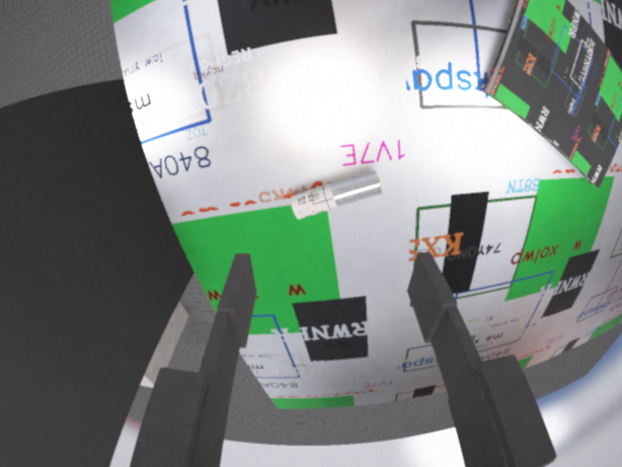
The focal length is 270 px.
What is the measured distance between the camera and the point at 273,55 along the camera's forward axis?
15.5 centimetres

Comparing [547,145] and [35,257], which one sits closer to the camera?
[547,145]

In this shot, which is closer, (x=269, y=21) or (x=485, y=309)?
(x=269, y=21)

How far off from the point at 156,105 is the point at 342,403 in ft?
1.613

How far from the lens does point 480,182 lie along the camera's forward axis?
19.5 centimetres

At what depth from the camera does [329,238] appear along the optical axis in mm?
230

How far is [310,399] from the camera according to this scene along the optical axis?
0.403m

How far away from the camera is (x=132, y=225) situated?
23.17 inches

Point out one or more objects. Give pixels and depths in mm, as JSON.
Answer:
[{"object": "book", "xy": [559, 84], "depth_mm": 131}, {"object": "battery", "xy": [336, 195], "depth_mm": 189}]

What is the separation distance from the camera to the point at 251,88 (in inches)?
6.59

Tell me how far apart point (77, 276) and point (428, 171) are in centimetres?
60.2

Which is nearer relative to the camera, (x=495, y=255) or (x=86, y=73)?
(x=495, y=255)

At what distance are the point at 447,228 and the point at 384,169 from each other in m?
0.081

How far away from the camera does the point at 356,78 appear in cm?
16.1

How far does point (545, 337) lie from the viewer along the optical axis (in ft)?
1.054

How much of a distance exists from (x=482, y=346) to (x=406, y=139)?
0.326m

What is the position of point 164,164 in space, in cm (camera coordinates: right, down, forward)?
(-12.0, -5.6, 19.8)

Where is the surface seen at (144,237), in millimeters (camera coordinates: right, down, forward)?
(-441, 11, 633)
